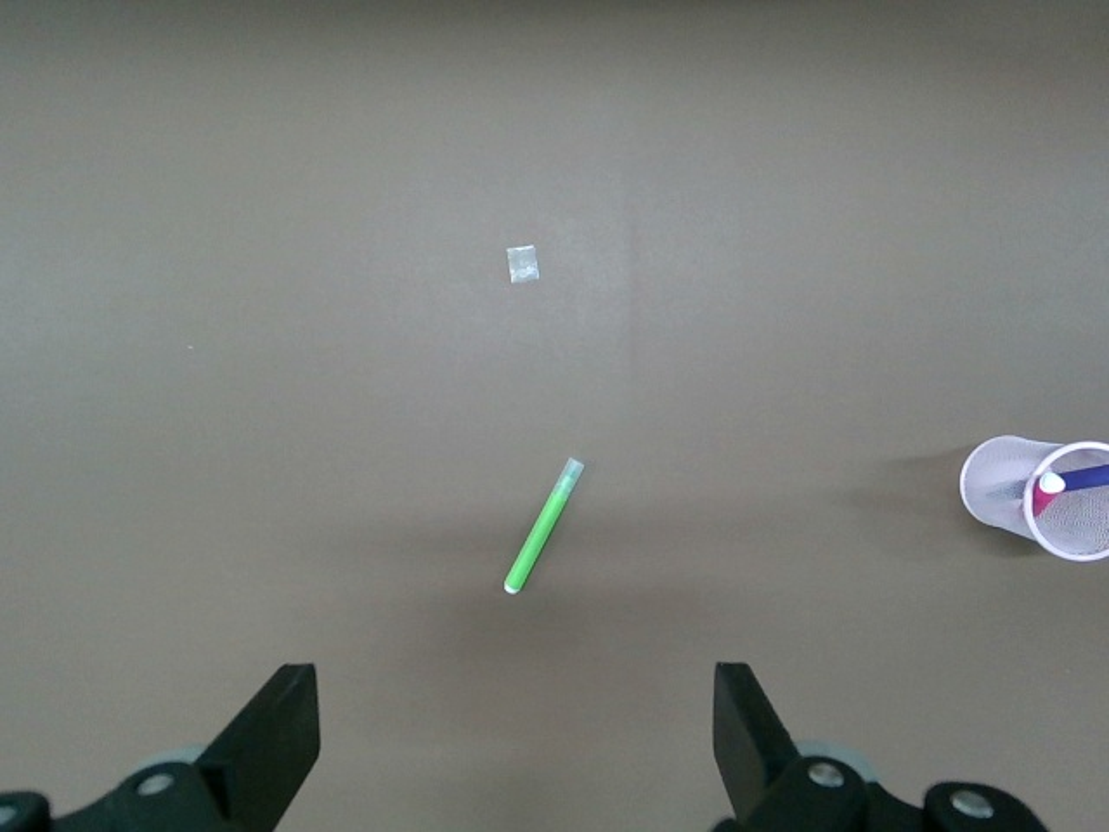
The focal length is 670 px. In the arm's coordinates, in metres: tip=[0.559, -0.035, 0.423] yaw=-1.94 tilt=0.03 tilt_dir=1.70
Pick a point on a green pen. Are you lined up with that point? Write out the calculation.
Green pen: at (529, 553)
Going straight down, the gripper lands at: (561, 445)
Offset right in the image ≈ -0.030 m
Offset up in the image ≈ -0.093 m
Image right, in the arm's axes = (cos(yaw), sin(yaw)) = (cos(-1.94), sin(-1.94)) = (-0.361, -0.933)
Image up, in the arm's axes = (-sin(yaw), cos(yaw)) = (0.933, -0.361)
Move = offset right × image right + offset up × image up = -0.030 × (-0.361, -0.933) + (-0.093) × (0.933, -0.361) = (-0.076, 0.062) m
New position = tip + move = (0.559, -0.035) + (-0.076, 0.062) = (0.483, 0.027) m
Length of the move = √((-0.076)² + 0.062²) = 0.098 m
Lined up (within 0.02 m)? 0.098 ≥ 0.02, so no
